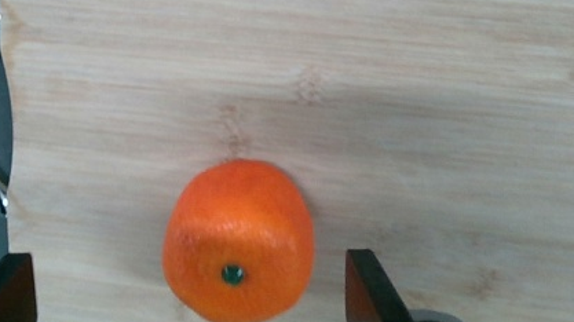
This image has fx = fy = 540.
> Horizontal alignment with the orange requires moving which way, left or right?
Right.
